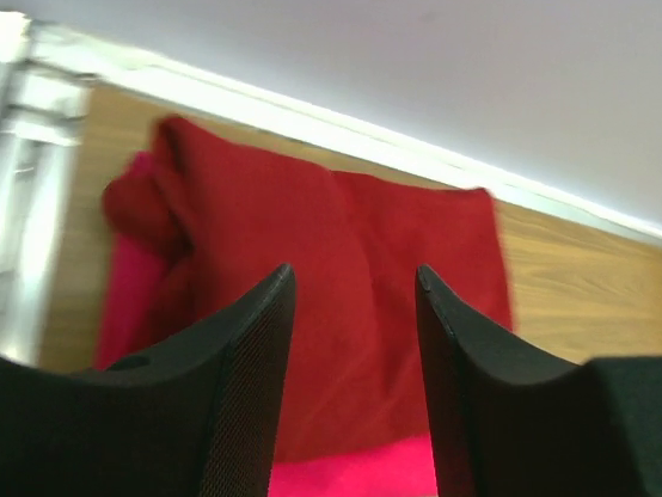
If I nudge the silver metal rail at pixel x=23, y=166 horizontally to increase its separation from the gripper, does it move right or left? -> Left.
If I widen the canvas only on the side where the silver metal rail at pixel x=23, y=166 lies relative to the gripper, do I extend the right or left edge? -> Left.
